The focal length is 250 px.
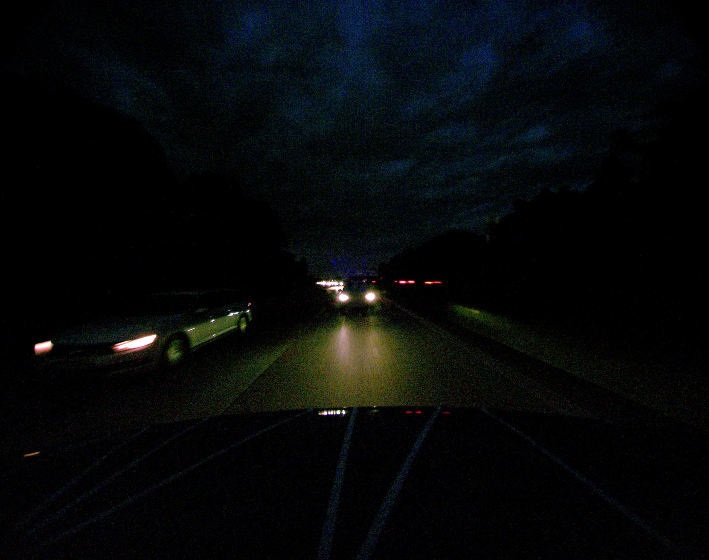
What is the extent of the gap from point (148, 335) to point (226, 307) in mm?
2454

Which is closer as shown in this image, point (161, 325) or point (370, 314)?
point (161, 325)

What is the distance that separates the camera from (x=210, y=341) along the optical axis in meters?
5.66

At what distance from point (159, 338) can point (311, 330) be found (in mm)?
4552

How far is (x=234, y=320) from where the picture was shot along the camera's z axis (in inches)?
266

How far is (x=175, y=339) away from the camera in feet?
14.9

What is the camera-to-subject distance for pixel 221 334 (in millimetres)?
6073

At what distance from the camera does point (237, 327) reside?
6940 mm

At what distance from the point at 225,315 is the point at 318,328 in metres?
3.22

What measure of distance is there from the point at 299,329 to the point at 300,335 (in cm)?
99

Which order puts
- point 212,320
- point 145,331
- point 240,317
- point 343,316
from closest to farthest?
point 145,331
point 212,320
point 240,317
point 343,316

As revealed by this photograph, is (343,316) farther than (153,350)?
Yes

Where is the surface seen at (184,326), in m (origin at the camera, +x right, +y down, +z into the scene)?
(-3.39, 0.87, 4.93)

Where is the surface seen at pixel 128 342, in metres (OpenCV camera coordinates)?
(-3.75, 0.98, 4.11)

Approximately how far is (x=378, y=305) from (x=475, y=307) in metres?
8.80

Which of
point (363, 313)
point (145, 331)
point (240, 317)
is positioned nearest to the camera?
point (145, 331)

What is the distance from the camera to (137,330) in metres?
4.51

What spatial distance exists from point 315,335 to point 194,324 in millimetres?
3303

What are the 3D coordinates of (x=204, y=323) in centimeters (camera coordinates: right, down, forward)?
(-332, 90, 547)

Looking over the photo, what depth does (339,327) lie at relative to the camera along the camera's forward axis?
887 centimetres

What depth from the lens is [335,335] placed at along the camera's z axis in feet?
24.7

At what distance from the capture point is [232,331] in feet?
21.9
